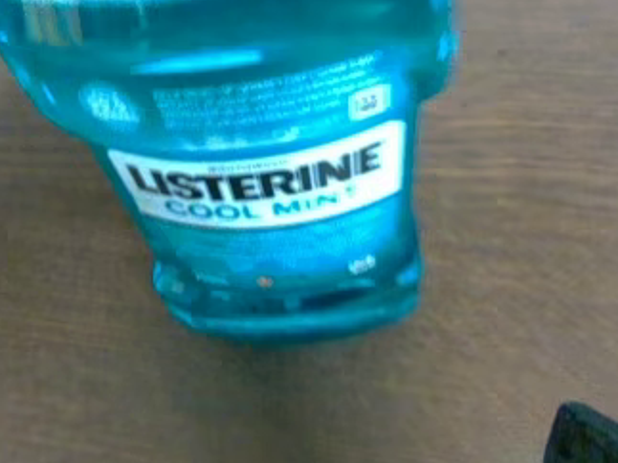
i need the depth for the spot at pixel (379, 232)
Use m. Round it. 0.15 meters
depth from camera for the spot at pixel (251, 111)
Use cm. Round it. 10 centimeters
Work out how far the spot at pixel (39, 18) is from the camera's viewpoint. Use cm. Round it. 9 centimeters
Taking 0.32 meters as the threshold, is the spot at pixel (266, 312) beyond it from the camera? no
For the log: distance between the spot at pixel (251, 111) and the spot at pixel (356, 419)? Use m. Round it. 0.11 meters
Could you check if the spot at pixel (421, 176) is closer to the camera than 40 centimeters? yes
